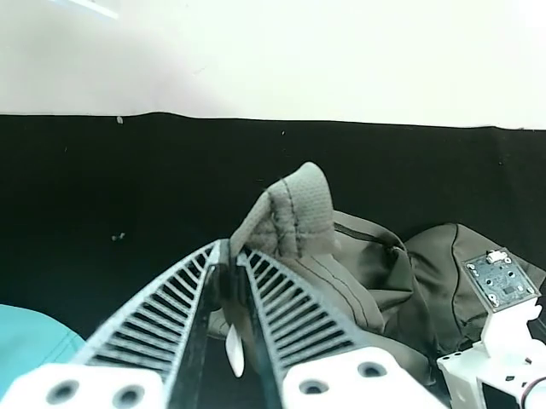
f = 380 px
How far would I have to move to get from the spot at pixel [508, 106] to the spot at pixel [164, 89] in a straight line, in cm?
39.6 centimeters

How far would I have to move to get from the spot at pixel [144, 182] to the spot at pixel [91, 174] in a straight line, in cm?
5.0 centimeters

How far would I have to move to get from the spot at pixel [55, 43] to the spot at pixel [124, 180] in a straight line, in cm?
14.4 centimeters

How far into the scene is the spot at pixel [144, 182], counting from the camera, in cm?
38.3 centimeters

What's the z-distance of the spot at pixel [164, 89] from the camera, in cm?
39.7 centimeters

